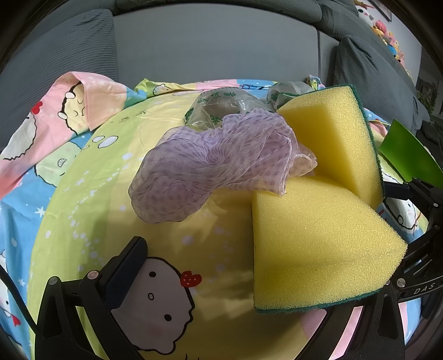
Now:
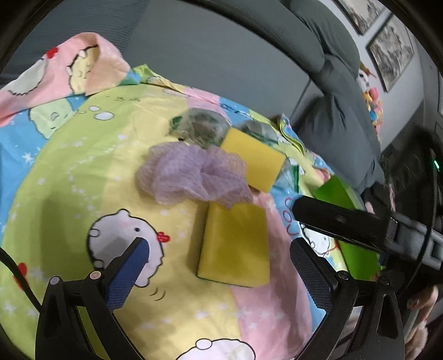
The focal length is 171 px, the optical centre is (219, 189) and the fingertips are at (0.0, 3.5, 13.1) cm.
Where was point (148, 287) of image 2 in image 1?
[174, 354]
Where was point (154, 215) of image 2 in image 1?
[174, 248]
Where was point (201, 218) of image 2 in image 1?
[245, 227]
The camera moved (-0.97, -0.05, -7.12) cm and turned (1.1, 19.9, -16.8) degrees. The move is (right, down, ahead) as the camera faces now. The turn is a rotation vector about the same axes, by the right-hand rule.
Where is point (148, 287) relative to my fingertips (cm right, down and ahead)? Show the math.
In image 1: (174, 354)
Lens distortion: too large to triangulate
Depth ≈ 11.1 cm
Right of the camera ≈ -5.7 cm
Down from the camera ≈ 7.8 cm
Offset = (right, down, depth) - fingertips = (-5.7, 7.8, 11.1) - (0.0, 3.5, 13.1) = (-5.7, 4.3, -2.0) cm
Between the fingers? no
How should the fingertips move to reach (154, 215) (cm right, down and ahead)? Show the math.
In image 1: (174, 248)
Lens distortion: small
Corrected for the turn = (174, 248) rotated by (-1.1, -19.9, 16.8) degrees = (81, 235)
Disparity in x = 81 - 154 = -73 px
Pixels from centre = 81 - 219 = -138 px
Depth = (focal length × move right - pixels from centre × move ahead) / disparity = (171 × (-0.97) - (-138) × (-7.12)) / (-73) = (-165.87 - 982.56) / (-73) = -1148.43 / (-73) = 15.7 cm
Right of the camera ≈ -6.5 cm
Down from the camera ≈ 2.6 cm
Offset = (right, down, depth) - fingertips = (-6.5, 2.6, 15.7) - (0.0, 3.5, 13.1) = (-6.5, -0.9, 2.6) cm
Between the fingers? no
